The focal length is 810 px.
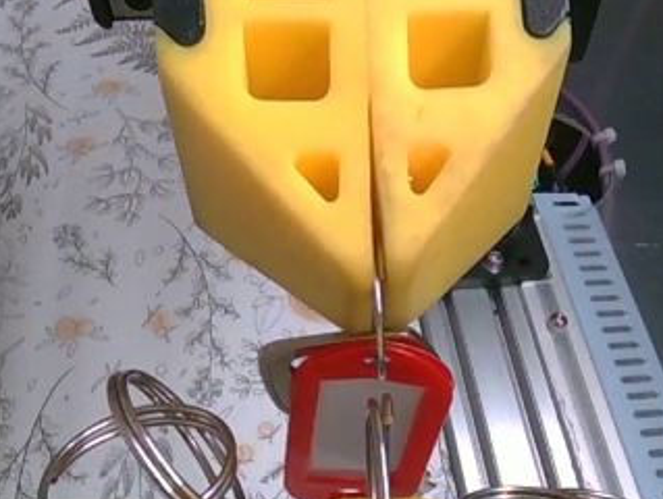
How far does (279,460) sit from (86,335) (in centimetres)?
12.5

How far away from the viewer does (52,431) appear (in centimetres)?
40.0

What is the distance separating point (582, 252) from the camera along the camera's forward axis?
495 mm

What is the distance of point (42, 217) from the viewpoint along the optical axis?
0.48m

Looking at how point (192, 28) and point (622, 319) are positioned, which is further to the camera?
point (622, 319)

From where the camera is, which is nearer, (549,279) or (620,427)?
(620,427)

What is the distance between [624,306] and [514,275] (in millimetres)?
68

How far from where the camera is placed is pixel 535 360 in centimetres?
44.5

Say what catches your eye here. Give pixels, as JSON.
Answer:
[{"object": "loose metal split rings", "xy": [161, 441]}, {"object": "thin round metal keyring", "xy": [377, 452]}]

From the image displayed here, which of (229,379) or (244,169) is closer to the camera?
(244,169)

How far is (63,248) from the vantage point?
1.543 ft

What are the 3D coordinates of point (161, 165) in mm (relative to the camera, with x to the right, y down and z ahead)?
(-107, -53, 516)

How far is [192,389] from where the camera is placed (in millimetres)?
420

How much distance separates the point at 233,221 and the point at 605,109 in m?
0.53

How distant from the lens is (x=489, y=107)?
0.09 metres

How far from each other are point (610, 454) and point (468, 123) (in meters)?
0.36

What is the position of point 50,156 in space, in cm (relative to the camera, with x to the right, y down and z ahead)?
(-17.6, -5.8, 51.4)

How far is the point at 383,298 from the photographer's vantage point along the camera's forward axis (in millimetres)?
92
